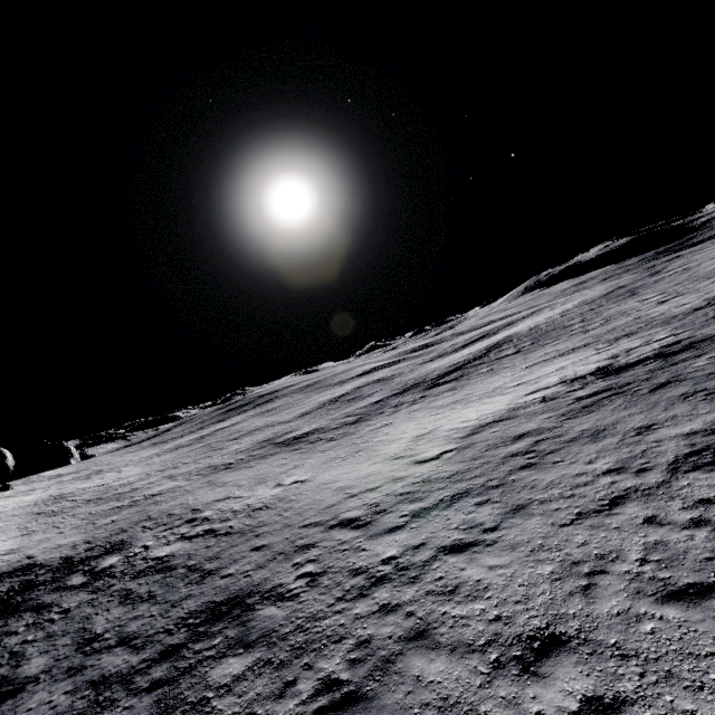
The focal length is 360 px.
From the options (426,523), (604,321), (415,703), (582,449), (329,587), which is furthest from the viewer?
(604,321)

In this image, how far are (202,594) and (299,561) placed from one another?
3.37 metres

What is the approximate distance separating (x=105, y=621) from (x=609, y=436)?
1762cm

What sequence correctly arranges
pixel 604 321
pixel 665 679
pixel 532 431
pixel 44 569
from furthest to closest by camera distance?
pixel 604 321 > pixel 44 569 > pixel 532 431 > pixel 665 679

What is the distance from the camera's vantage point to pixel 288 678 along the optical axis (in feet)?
22.9

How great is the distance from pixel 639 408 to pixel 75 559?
1060 inches

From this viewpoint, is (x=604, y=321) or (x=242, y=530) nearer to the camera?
(x=242, y=530)

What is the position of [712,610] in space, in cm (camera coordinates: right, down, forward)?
(510, 364, 514)

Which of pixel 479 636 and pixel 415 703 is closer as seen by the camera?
pixel 415 703

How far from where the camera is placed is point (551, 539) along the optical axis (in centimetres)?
783

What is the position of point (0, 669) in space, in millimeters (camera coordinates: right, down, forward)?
(-11326, 9908, 11344)

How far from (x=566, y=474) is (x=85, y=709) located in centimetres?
1340

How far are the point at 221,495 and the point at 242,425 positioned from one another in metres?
37.4

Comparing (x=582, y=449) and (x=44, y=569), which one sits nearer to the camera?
(x=582, y=449)

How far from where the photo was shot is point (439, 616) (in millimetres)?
7000

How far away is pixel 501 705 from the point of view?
16.6 feet

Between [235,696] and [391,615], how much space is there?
343cm

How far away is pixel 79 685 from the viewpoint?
9.34 m

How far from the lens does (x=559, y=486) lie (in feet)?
31.7

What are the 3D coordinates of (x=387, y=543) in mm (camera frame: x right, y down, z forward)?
(844, 5305, 10195)

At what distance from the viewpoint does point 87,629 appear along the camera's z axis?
39.0ft

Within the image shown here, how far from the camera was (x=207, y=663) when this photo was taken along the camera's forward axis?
835cm

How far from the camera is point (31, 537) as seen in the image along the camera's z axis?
24641mm
